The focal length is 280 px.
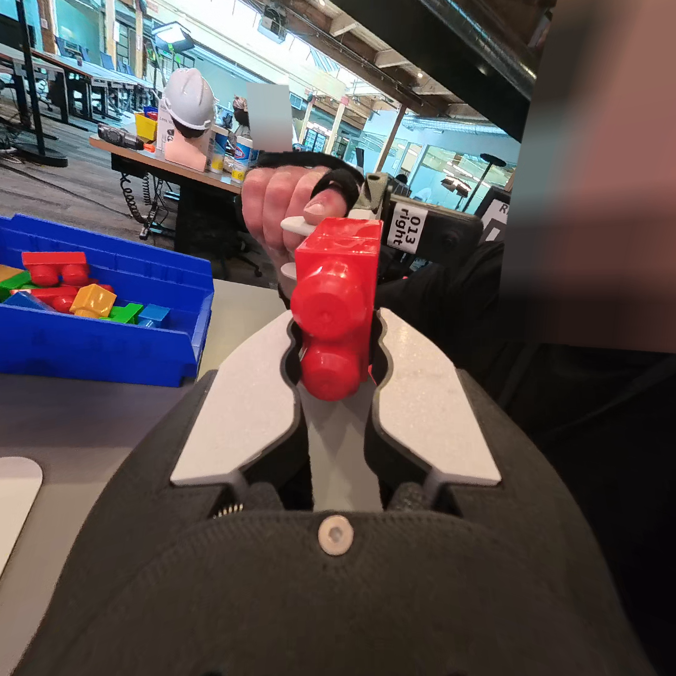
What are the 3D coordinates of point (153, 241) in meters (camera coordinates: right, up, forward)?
(-1.510, 0.792, 2.324)

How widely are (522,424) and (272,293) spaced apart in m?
0.560

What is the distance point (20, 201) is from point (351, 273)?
3215 millimetres

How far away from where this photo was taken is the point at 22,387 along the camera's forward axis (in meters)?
0.308

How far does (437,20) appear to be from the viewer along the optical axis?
3187 millimetres

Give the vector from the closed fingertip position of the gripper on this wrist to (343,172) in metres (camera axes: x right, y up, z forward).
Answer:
(0.004, 0.100, 0.046)

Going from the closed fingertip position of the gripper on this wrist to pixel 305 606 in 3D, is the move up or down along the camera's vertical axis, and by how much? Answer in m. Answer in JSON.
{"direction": "down", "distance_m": 0.049}

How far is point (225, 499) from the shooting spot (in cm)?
6.1

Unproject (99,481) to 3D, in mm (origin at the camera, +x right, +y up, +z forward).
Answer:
(-224, -134, 266)

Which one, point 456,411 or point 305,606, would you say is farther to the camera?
point 456,411

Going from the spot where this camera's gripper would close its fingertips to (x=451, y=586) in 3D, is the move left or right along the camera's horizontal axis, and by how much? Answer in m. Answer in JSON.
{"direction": "right", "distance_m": 0.018}

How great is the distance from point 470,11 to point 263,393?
4.706 meters

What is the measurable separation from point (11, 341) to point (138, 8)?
7627 millimetres

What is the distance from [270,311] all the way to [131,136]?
1.302 meters

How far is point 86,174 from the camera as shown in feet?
9.782

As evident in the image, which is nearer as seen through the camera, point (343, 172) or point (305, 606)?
point (305, 606)

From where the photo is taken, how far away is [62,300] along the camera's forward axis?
386mm

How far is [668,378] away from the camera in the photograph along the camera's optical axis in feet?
0.774

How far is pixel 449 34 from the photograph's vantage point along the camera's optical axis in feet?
10.810

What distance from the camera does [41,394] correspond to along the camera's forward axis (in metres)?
0.309

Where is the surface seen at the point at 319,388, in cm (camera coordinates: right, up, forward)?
(-0.7, -2.0, 11.3)

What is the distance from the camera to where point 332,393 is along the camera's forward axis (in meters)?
0.114

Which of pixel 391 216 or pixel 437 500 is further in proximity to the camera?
pixel 391 216

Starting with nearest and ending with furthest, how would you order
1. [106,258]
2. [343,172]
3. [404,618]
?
[404,618]
[343,172]
[106,258]

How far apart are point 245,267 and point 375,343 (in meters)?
2.617

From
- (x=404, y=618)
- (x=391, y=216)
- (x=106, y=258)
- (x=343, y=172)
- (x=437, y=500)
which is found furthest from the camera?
(x=106, y=258)

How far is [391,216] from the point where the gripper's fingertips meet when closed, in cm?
16.4
